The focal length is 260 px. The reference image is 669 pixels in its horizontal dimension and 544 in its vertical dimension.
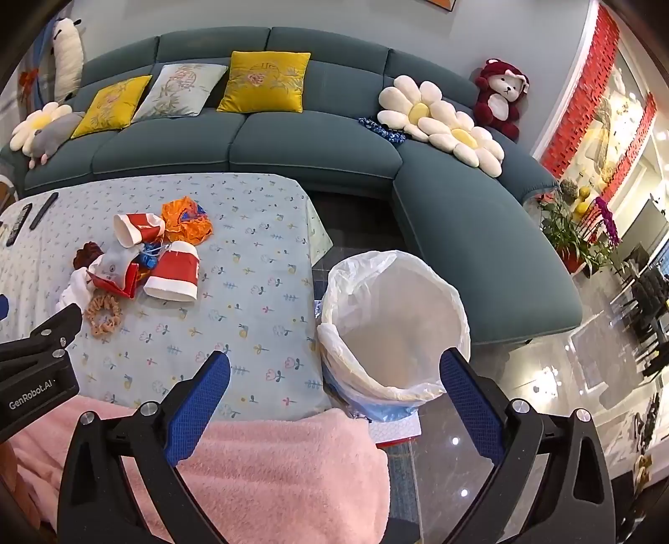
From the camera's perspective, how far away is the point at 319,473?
0.179 metres

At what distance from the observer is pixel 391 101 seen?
116.9 cm

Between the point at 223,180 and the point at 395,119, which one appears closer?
the point at 223,180

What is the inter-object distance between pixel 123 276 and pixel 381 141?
1083 millimetres

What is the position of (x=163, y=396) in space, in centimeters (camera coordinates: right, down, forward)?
(-21.8, 14.5, 25.0)

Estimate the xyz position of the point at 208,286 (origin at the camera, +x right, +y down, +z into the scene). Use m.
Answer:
(-0.197, 0.008, 0.366)

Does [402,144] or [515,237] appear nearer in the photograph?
[515,237]

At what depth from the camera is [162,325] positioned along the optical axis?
308mm

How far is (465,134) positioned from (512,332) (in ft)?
3.753

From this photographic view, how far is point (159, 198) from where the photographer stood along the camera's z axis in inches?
18.44

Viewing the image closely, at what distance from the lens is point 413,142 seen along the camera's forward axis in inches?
44.18

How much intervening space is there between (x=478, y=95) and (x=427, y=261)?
5.004 ft

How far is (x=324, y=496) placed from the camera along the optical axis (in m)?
0.159

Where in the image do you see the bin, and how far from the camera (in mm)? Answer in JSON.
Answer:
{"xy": [397, 317], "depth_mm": 536}

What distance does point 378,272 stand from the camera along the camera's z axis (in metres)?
0.411

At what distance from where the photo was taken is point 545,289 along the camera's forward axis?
25.62 inches

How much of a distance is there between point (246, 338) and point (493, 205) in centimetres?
97.7

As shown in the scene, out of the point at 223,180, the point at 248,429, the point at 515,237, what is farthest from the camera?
the point at 515,237
